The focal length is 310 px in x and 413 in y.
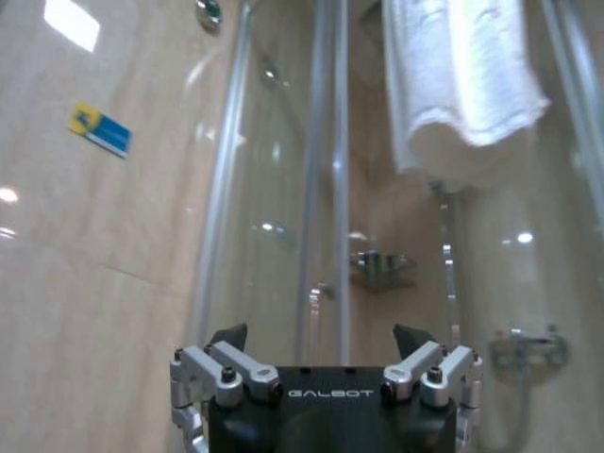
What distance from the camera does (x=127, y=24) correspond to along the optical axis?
0.84 meters

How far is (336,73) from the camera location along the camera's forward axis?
68.9 centimetres

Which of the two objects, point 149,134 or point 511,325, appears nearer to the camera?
point 149,134

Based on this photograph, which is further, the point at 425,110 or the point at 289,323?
the point at 289,323

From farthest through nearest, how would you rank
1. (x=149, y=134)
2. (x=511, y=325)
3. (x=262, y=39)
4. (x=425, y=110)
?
(x=262, y=39)
(x=511, y=325)
(x=149, y=134)
(x=425, y=110)

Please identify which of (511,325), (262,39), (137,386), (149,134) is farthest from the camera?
(262,39)

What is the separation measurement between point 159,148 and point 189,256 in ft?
0.77

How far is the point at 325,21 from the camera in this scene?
2.500 ft

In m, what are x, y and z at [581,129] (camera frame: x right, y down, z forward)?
(0.616, -0.165, 0.670)

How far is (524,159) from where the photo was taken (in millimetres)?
413

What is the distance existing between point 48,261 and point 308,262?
1.754ft

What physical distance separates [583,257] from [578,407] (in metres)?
0.33

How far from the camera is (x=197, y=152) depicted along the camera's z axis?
3.025ft

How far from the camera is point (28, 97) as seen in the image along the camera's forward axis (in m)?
0.66

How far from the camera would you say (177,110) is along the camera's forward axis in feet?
2.95

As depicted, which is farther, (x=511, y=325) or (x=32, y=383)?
(x=511, y=325)

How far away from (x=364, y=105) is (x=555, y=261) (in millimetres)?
1035

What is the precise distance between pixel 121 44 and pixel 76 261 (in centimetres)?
45.3

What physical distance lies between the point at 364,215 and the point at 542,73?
2.567ft

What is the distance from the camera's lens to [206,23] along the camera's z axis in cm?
101.7

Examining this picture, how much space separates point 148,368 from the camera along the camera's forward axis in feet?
2.35

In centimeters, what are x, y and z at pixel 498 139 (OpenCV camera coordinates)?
(25.8, -8.9, 39.9)

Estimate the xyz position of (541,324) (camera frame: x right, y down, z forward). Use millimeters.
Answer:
(759, 226, 962)
